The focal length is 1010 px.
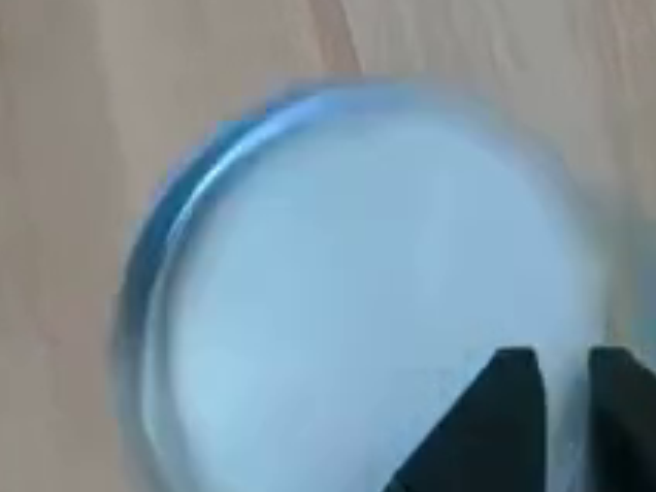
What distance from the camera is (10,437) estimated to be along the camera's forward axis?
0.417 metres

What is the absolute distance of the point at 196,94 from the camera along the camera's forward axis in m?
0.428

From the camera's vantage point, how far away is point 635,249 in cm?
21.2

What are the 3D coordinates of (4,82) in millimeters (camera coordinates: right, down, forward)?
(-140, -73, 459)

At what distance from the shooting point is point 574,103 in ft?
0.735

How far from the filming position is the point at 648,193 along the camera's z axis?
214mm

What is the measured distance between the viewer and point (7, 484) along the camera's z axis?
413mm

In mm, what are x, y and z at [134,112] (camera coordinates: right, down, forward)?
(-80, -57, 435)

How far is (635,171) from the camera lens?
0.216 meters

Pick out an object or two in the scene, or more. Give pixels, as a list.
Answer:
- silver-topped can (357,307)

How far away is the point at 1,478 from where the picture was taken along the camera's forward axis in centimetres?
41.4
